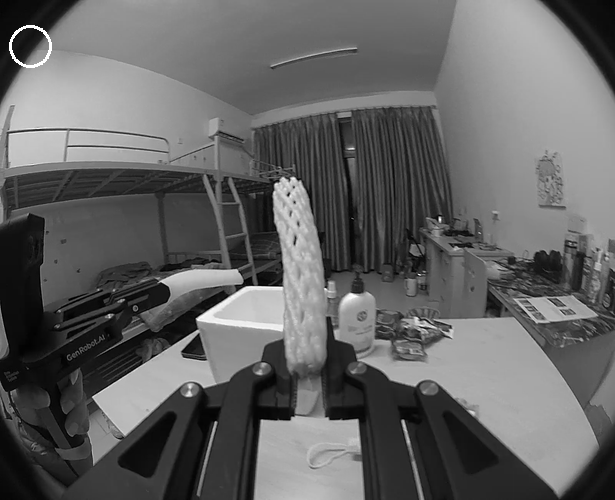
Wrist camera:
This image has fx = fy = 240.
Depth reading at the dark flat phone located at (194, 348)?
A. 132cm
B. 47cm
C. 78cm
B.
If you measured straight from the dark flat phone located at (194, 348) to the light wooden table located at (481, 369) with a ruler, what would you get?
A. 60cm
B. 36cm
A.
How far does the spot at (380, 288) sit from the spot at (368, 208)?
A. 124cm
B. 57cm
A.
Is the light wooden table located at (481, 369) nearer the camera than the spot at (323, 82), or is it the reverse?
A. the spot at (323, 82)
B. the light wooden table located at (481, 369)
B.
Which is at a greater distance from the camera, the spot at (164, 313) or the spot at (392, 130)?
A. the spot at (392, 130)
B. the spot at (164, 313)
A.
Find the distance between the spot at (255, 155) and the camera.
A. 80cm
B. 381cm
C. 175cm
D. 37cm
B.
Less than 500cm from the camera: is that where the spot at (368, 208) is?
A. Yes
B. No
A.
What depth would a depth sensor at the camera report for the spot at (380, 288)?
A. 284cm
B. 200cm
A.
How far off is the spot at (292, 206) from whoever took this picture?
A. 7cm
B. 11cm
B.
